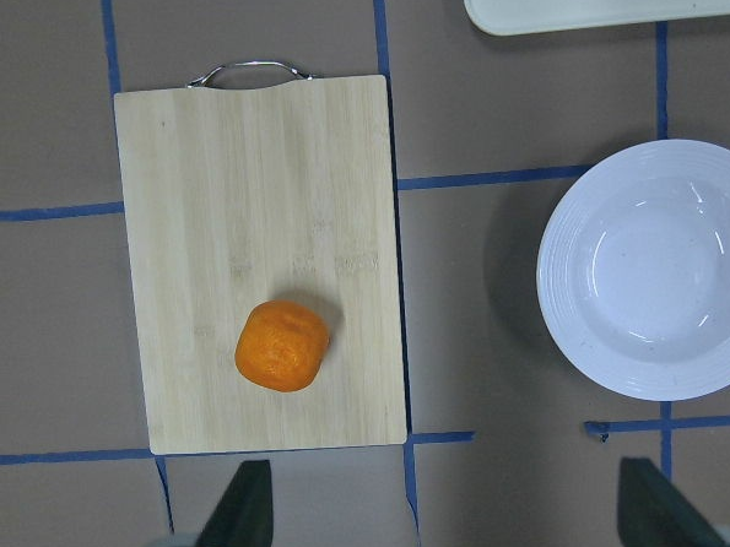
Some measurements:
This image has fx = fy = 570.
[INFO] the orange at 281,346 left/right of gripper: Left
[INFO] fingers to the orange at 281,346 forward along the tool axis: 29 cm
